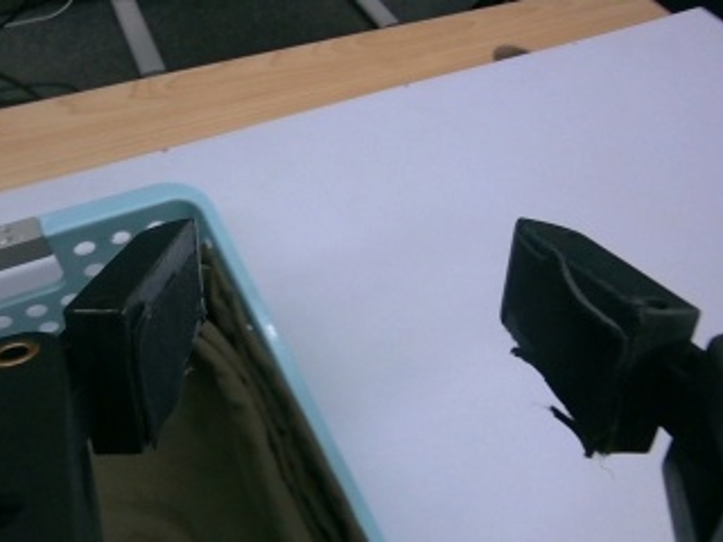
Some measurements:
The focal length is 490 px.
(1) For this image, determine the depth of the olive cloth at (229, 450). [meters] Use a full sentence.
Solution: The olive cloth at (229, 450) has a depth from the camera of 0.222 meters.
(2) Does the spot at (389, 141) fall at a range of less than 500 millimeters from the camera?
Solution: yes
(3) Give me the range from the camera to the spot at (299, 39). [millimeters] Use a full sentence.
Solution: From where the picture was taken, the spot at (299, 39) is about 1509 millimeters away.
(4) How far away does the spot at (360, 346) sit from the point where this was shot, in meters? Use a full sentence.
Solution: In this image, the depth of the spot at (360, 346) is roughly 0.276 meters.
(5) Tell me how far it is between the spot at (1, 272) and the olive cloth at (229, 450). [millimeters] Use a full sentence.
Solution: The olive cloth at (229, 450) lies at a distance from the spot at (1, 272) of about 129 millimeters.
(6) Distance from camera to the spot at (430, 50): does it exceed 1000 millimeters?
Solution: no
